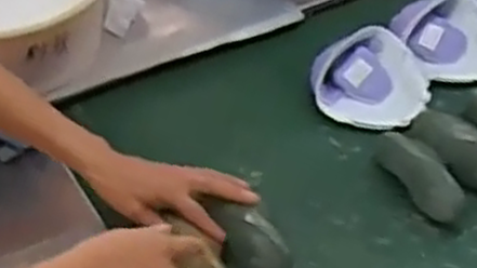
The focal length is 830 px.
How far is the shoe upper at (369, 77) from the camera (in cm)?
108.2
